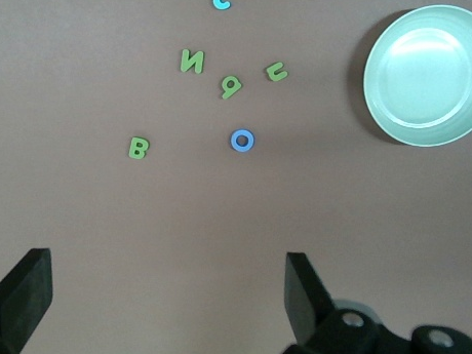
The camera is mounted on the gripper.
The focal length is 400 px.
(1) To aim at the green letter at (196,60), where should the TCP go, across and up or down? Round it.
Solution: right by 1 inch / up by 4 inches
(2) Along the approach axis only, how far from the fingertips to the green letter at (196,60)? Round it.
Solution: approx. 16 inches
